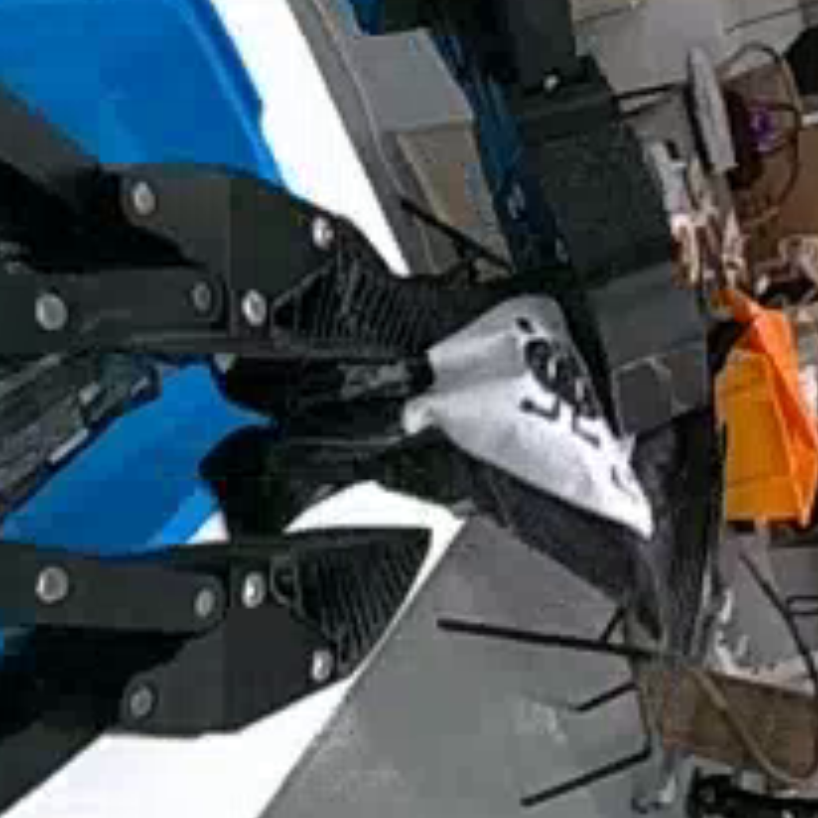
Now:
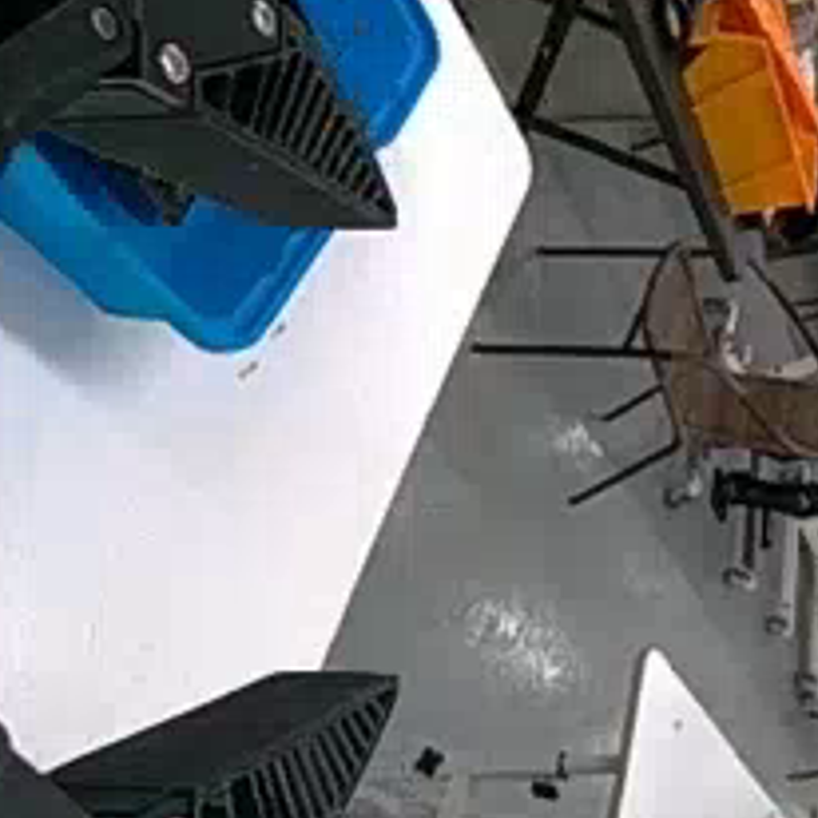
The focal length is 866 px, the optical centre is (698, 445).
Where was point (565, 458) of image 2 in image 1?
[526, 751]
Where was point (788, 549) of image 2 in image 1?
out of view
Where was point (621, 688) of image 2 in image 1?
out of view
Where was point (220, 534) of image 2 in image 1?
out of view
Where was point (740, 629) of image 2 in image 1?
out of view
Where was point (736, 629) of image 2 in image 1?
out of view
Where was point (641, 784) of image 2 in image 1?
out of view
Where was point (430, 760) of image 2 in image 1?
out of view
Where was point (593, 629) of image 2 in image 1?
out of view
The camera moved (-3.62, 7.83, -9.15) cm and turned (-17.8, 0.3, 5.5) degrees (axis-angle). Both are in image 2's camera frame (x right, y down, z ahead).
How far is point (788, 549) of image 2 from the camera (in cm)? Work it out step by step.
In image 1: out of view, so can't triangulate
Estimated depth: about 431.7 cm
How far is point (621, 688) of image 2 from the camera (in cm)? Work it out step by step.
In image 1: out of view, so can't triangulate
Estimated depth: about 257.6 cm
